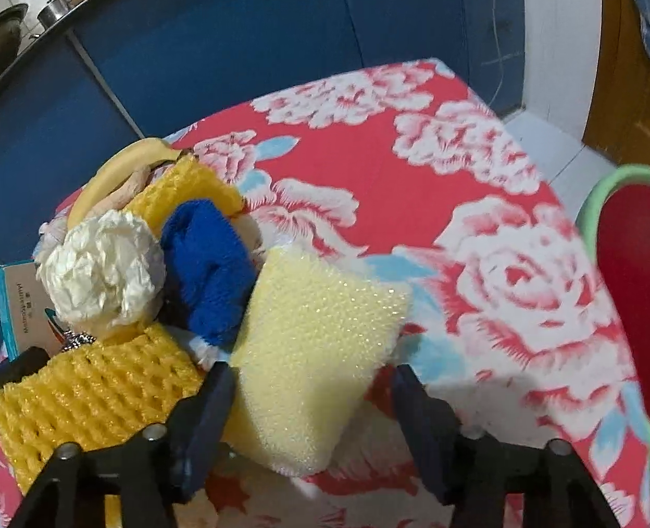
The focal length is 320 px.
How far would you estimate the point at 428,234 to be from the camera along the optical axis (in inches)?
6.34

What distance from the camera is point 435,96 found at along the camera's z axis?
23.9 cm

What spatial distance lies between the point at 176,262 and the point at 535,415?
0.537 ft

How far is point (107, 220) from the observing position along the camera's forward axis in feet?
0.33

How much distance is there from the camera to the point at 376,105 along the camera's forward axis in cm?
24.7

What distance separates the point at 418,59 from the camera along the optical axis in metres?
0.65

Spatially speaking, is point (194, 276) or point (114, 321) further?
point (194, 276)

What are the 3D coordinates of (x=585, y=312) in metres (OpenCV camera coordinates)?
(0.125, 0.020, 0.114)

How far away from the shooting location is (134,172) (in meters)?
0.28

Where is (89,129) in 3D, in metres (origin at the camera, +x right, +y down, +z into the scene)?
(-0.386, -0.235, 0.391)

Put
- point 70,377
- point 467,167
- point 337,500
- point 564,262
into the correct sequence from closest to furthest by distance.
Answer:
point 70,377
point 337,500
point 564,262
point 467,167

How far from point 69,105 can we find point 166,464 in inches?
21.92

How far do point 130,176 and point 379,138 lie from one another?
0.24m

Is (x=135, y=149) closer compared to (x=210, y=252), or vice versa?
(x=210, y=252)

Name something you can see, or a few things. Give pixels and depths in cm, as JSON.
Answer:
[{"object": "pale yellow sponge", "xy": [313, 359], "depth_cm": 10.4}, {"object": "blue cloth", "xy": [204, 275], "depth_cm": 11.9}]

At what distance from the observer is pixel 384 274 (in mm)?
154

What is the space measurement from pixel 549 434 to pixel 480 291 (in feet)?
0.24

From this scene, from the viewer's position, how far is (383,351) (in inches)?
4.14
